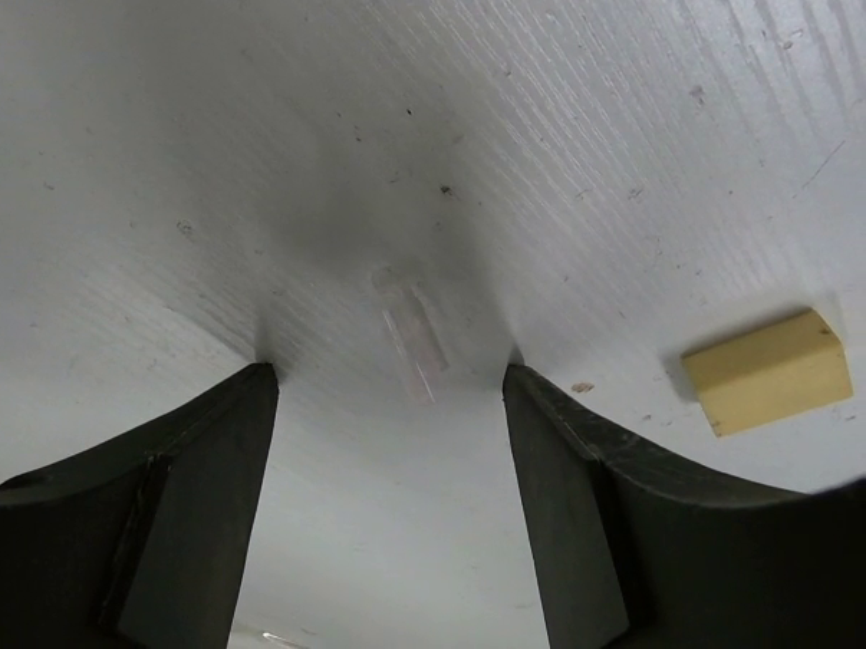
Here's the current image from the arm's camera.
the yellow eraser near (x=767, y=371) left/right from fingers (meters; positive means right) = +0.09
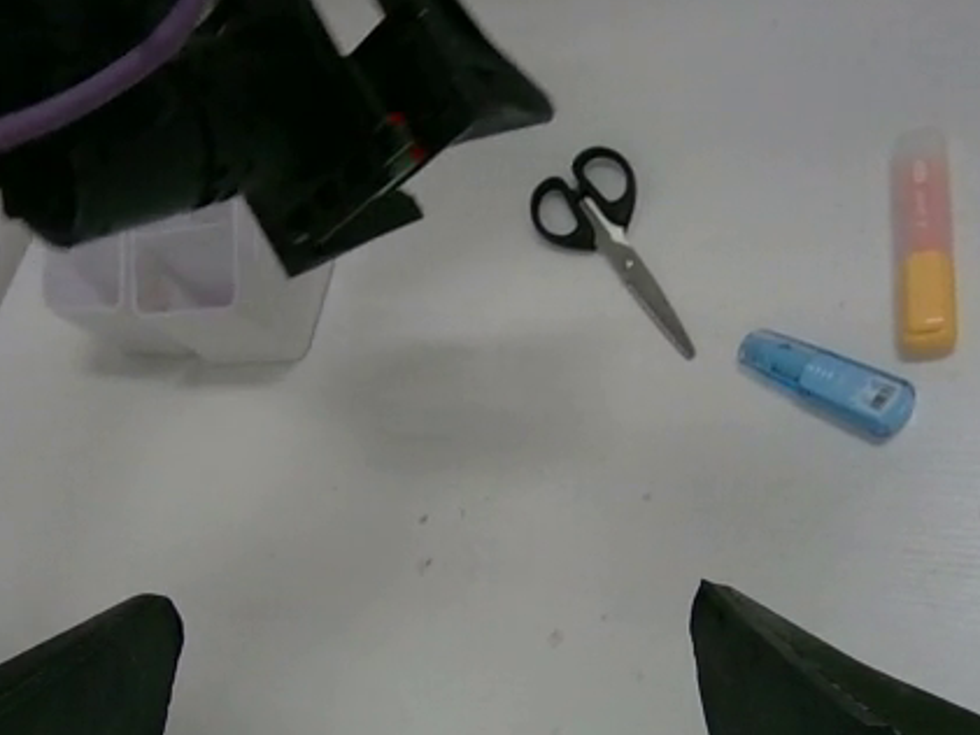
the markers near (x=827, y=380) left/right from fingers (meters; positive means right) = +0.17
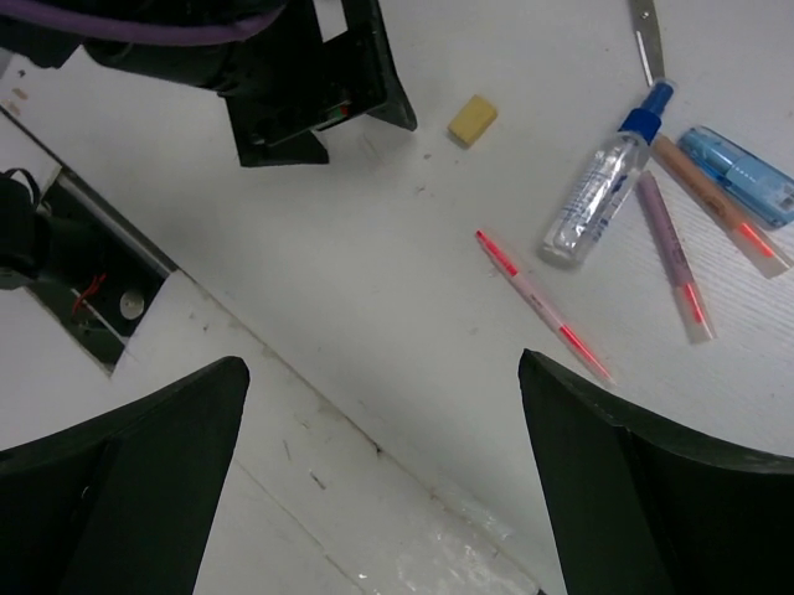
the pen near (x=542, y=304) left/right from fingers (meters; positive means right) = +0.11
